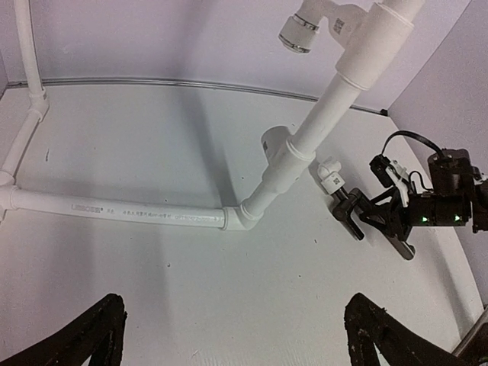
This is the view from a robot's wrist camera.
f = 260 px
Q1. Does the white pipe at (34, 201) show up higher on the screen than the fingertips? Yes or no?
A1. yes

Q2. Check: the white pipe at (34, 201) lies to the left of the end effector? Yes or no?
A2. yes

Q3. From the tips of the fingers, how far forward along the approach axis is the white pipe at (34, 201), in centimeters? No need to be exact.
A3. roughly 17cm

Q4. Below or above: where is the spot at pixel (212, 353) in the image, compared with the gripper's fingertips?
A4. below

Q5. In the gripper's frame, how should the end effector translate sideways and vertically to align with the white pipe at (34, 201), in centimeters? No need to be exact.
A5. left by 27cm; down by 6cm

